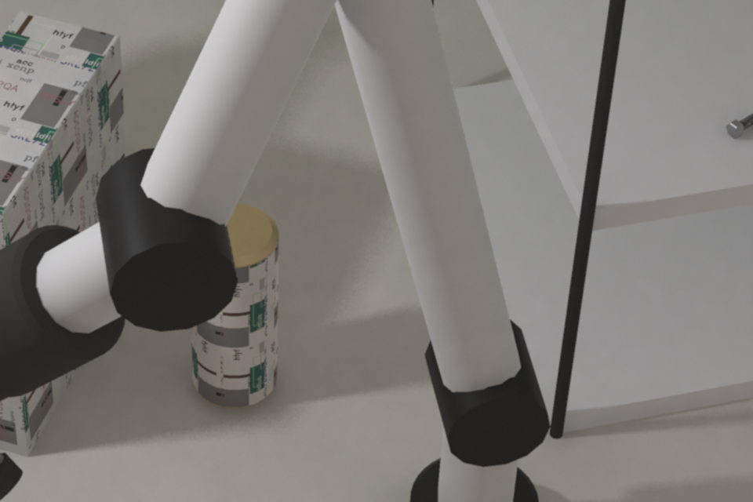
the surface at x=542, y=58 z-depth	142 centimeters
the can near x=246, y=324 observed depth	141 centimeters
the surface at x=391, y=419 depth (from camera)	147 centimeters
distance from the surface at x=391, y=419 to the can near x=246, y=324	12 centimeters
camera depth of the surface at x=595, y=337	150 centimeters
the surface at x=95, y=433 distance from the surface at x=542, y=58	36 centimeters
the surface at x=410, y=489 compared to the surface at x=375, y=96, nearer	the surface at x=375, y=96
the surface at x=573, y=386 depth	147 centimeters
